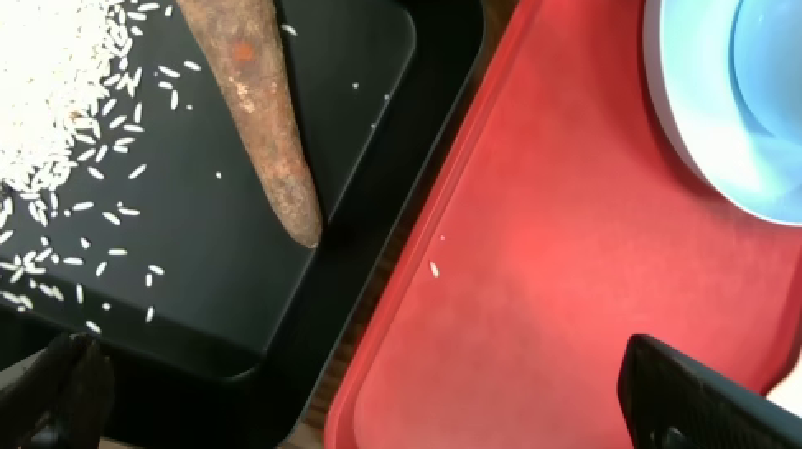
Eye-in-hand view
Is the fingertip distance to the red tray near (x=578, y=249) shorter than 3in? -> no
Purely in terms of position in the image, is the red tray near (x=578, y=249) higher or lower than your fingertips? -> higher
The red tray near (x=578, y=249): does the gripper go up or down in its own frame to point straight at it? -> down
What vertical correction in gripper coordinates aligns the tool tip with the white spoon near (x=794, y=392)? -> down by 15.2cm
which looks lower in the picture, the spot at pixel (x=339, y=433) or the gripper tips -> the spot at pixel (x=339, y=433)
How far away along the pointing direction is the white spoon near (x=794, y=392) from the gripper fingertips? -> 12.8cm
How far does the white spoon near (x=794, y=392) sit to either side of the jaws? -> right by 22.5cm
